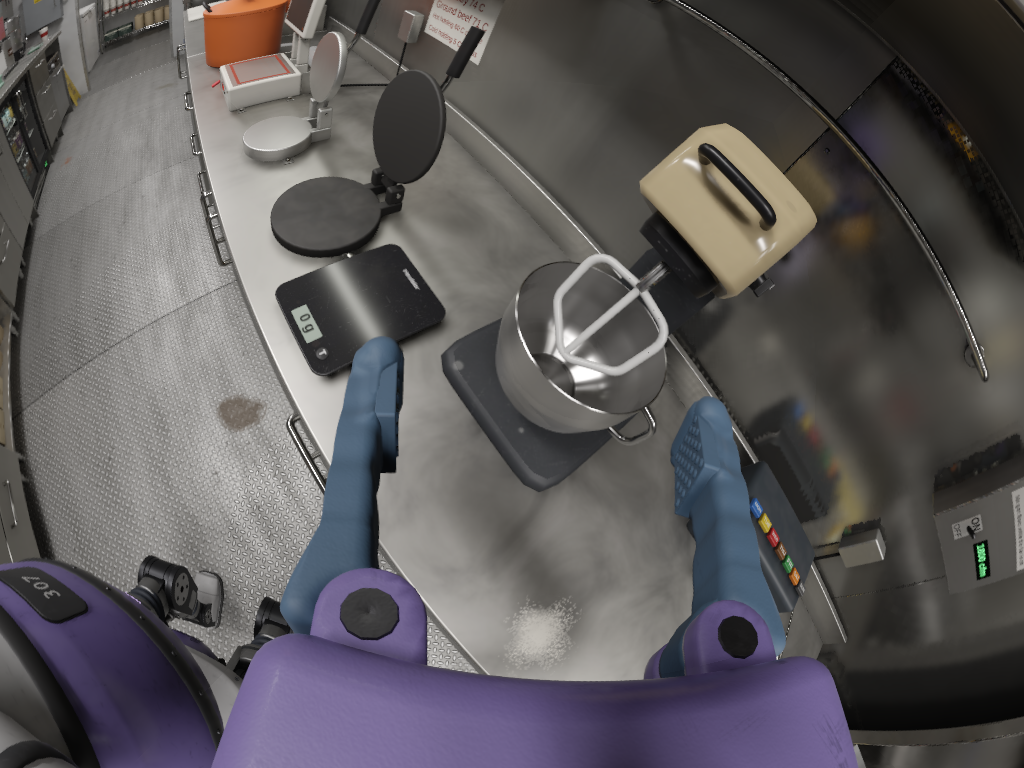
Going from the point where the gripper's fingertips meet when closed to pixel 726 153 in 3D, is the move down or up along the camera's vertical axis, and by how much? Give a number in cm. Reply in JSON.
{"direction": "up", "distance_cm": 18.2}

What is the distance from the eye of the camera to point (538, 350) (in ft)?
1.809

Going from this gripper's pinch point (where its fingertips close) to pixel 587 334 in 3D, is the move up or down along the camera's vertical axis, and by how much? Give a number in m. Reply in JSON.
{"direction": "up", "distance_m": 0.055}

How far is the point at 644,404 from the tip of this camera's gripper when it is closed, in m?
0.320

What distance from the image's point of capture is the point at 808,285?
43.7 cm

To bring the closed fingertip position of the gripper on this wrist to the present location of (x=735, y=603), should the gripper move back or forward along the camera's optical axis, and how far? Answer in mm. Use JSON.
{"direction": "back", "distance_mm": 77}

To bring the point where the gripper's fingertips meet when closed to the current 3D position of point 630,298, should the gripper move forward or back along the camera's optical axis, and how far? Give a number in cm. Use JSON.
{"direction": "forward", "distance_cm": 21.8}

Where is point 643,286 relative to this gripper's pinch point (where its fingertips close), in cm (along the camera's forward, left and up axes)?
(20.6, -11.1, 9.7)

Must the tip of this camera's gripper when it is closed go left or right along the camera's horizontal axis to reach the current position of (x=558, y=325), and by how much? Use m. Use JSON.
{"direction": "right", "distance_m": 0.035}

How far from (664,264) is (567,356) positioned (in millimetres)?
136

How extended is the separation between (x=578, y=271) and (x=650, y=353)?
0.353ft

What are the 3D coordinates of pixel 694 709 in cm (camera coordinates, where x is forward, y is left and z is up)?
(3.2, -2.2, -4.0)

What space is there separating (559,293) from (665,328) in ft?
0.369

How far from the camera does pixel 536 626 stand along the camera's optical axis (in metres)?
0.435

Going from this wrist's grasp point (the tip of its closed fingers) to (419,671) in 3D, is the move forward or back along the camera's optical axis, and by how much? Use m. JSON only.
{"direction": "back", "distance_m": 0.100}

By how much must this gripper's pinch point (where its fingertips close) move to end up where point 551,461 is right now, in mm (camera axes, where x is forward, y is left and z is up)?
(372, -40, -98)

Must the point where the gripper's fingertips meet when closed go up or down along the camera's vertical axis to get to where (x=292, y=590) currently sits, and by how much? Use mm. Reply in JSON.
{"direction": "down", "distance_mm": 28}

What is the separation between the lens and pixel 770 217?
0.204m

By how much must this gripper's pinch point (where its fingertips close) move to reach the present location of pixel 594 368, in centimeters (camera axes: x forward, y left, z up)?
(24.9, -7.1, 2.1)

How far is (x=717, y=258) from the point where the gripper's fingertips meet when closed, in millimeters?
209
